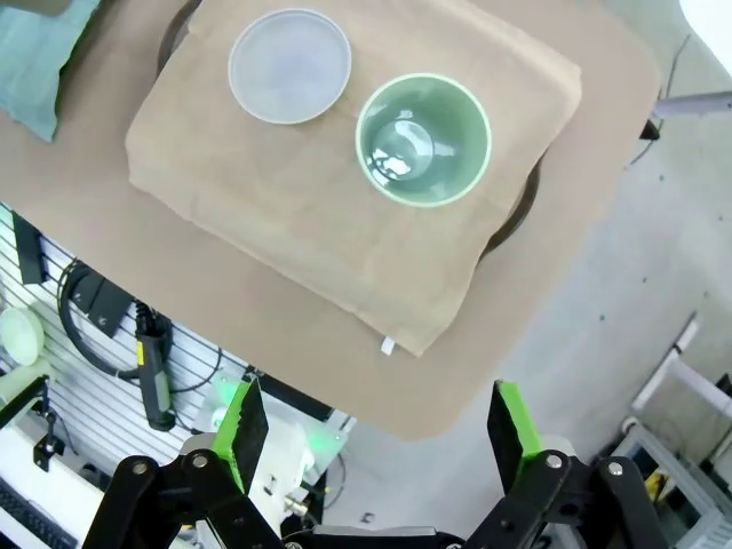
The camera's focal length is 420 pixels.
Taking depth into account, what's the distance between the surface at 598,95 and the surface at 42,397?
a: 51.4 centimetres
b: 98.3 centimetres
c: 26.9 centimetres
b

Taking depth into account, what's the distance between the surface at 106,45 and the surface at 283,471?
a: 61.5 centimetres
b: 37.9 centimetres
a

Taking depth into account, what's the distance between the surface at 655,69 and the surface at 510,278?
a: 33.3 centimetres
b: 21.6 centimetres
a

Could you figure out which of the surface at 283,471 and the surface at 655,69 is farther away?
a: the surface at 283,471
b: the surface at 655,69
a

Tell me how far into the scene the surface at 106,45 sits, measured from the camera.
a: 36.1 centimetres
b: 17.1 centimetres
a

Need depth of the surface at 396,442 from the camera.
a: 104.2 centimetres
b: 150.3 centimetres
b

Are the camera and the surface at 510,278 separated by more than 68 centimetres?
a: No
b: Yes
a

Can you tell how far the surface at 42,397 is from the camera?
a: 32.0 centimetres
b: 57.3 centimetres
b

